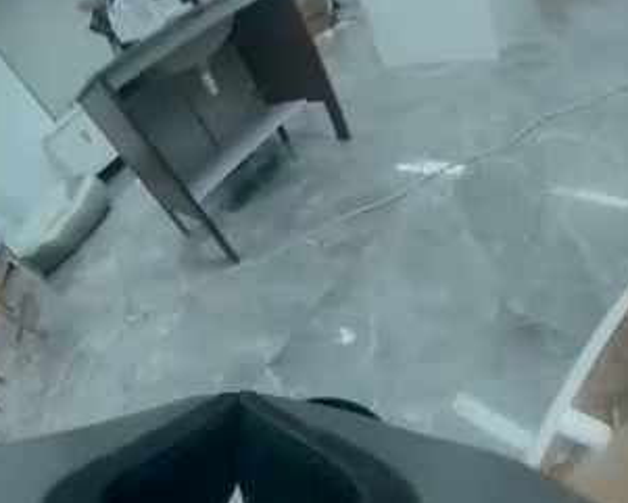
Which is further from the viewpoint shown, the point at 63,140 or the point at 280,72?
the point at 63,140

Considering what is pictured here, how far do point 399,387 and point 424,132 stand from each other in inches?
36.45

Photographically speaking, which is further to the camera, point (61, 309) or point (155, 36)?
point (61, 309)

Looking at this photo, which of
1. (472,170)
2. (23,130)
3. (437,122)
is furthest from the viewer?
(23,130)

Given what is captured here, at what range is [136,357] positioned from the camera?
3.022ft

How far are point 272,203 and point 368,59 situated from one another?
1401 mm

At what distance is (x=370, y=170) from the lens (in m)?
1.135

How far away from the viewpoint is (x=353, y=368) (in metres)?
0.691

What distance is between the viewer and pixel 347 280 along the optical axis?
33.67 inches

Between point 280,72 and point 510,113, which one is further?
point 280,72

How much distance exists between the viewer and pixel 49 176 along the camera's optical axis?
256.8 cm

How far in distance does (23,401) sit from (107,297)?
632mm

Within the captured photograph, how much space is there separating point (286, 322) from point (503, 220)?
0.627 meters

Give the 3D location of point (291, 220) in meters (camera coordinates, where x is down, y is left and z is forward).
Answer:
(-0.111, 0.079, 1.116)

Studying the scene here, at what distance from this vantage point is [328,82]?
115.4 centimetres

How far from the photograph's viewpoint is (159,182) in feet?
3.033

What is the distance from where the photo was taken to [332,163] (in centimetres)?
125.5

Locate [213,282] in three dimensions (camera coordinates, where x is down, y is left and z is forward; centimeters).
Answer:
(11.0, 34.1, 104.2)

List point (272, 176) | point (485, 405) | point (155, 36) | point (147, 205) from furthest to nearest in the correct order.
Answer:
point (147, 205), point (272, 176), point (155, 36), point (485, 405)

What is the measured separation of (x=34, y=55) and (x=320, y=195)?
3.521 metres

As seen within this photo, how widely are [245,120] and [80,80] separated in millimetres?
2747

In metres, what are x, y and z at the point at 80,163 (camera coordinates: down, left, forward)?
(-0.872, 2.240, 2.454)

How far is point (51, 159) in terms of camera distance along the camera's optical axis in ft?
8.312
